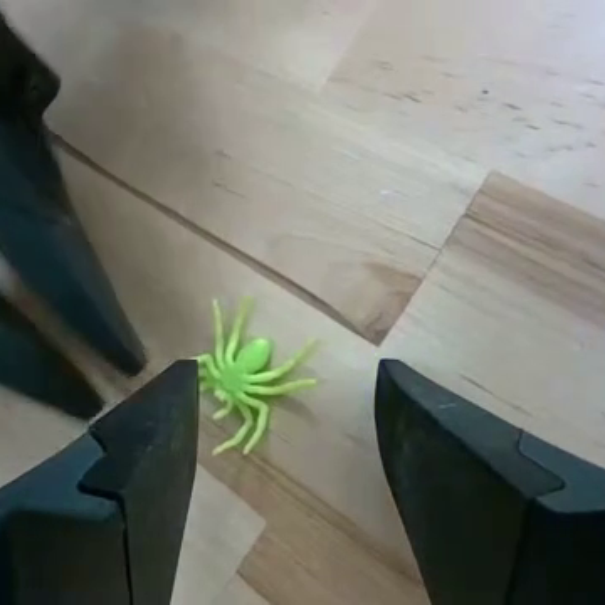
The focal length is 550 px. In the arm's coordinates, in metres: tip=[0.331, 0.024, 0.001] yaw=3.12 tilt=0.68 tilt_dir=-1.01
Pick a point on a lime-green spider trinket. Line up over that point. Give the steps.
Lime-green spider trinket: pixel (247, 378)
Where the gripper would land: (316, 395)
Gap right in the picture ≈ -0.016 m
Gap up in the picture ≈ 0.004 m
Picture right, in the arm's axes = (cos(yaw), sin(yaw)) = (cos(3.12), sin(3.12)) = (-1.000, 0.022)
Picture up, in the arm's axes = (-sin(yaw), cos(yaw)) = (-0.022, -1.000)
Move = gap right * picture right + gap up * picture up = -0.016 * (-1.000, 0.022) + 0.004 * (-0.022, -1.000) = (0.016, -0.004) m
Goal = tip + move = (0.331, 0.024) + (0.016, -0.004) = (0.347, 0.020) m
Length of the move = sqrt(0.016^2 + (-0.004)^2) = 0.016 m
Lined up already (within 0.02 m)? 0.016 < 0.02, so yes
